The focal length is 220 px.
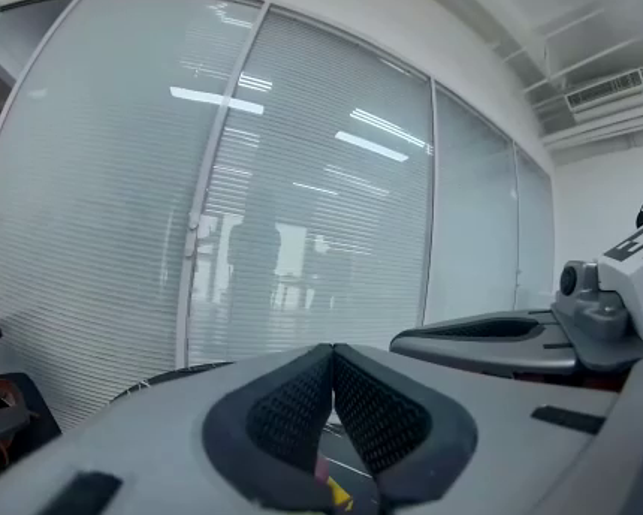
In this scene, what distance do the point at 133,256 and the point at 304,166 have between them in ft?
2.328

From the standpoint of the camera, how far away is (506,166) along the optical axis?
140.4 centimetres

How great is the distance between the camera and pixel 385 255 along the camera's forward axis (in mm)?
998

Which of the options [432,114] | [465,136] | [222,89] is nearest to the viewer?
[222,89]

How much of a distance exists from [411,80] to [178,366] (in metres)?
1.826

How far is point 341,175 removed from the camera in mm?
909

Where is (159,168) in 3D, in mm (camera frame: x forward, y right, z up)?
(658, -575, 300)

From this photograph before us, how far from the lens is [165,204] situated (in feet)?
2.222

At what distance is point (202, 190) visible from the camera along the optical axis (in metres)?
0.713

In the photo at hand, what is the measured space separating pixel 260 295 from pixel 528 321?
79.7 cm

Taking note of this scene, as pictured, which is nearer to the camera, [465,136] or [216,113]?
[216,113]

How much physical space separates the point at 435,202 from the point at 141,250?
52.00 inches

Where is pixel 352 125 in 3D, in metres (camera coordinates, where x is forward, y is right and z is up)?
(0.918, 0.139, 0.605)

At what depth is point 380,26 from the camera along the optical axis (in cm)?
95.3

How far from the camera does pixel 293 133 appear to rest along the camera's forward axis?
0.830m

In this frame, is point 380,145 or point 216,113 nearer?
point 216,113

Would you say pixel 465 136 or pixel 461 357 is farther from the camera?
pixel 465 136

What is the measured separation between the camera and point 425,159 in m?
1.078

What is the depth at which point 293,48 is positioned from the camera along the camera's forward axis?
80.0 cm

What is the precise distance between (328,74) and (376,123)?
1.105 ft

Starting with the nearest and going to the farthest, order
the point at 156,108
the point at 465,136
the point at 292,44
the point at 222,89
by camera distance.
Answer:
the point at 156,108 → the point at 222,89 → the point at 292,44 → the point at 465,136

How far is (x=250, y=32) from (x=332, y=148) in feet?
2.290

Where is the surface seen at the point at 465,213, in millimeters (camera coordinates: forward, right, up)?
(1195, 872, 253)
